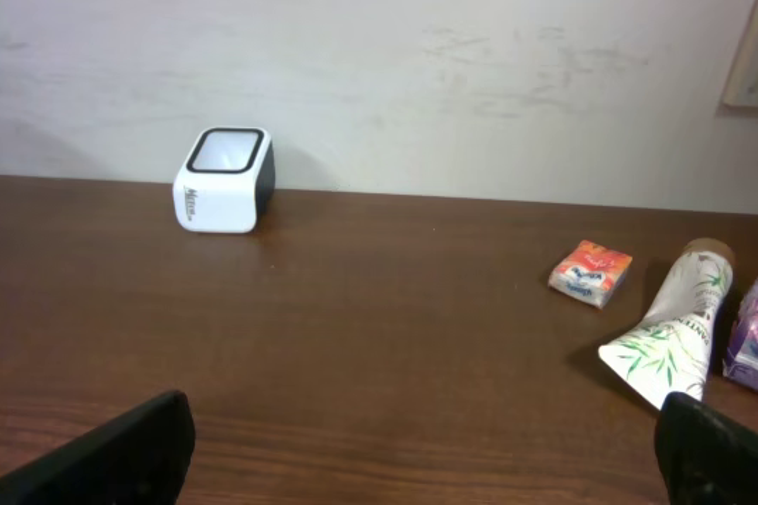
how much further does the gripper need to advance to be level with the tube
[A] 15.8 inches
[B] 7.3 inches
B
